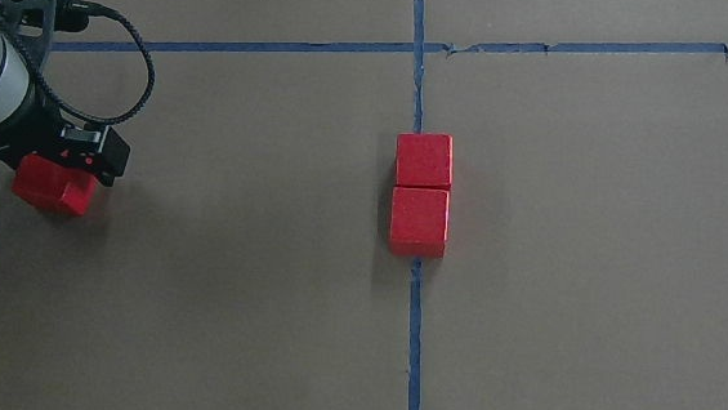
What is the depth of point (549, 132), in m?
0.866
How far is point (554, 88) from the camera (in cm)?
88.6
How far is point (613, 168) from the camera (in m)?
0.855
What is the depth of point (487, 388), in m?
0.783
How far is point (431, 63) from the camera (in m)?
0.893
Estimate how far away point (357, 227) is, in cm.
83.1
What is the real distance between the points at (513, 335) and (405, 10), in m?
0.341
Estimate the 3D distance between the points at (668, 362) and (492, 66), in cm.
32.4
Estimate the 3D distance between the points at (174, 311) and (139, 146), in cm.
16.5
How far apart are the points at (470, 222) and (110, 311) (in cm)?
33.2
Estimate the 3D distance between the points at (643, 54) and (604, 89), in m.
0.054
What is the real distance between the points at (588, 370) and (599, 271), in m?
0.090
